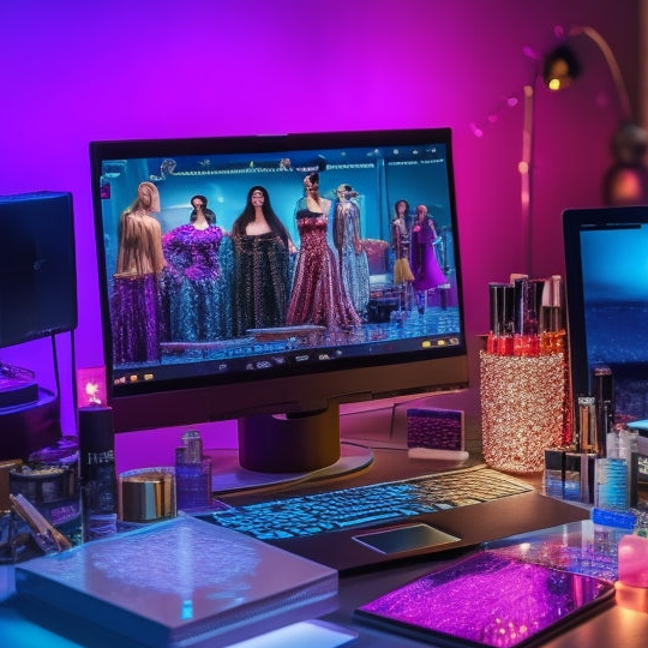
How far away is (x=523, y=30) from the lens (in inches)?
88.2

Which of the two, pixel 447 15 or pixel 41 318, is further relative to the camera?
pixel 447 15

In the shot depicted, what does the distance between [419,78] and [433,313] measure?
52cm

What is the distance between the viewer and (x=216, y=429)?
202 cm

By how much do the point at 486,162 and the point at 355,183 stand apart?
55cm

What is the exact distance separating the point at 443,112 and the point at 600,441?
778 mm

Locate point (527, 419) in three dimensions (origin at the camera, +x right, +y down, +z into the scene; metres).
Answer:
(0.28, 0.13, 1.74)

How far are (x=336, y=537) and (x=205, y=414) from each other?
1.09ft

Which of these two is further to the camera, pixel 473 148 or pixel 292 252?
pixel 473 148

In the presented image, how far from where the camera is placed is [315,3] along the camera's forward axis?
2.02 meters

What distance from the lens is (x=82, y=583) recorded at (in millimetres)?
1169

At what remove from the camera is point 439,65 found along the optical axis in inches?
85.2

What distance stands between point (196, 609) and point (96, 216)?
0.65m

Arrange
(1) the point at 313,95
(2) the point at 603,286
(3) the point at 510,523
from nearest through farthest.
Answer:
(3) the point at 510,523 < (2) the point at 603,286 < (1) the point at 313,95

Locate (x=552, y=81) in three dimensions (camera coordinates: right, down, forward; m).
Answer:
(0.38, -0.41, 2.08)

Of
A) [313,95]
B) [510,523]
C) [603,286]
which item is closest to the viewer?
[510,523]

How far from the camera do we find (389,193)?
5.81 ft

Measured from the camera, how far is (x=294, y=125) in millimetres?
2019

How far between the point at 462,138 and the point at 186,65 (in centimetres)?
54

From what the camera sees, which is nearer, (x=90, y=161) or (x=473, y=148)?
(x=90, y=161)

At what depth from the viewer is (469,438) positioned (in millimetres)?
1973

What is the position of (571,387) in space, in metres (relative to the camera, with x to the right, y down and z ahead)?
(0.34, 0.09, 1.71)

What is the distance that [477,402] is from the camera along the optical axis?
226 cm
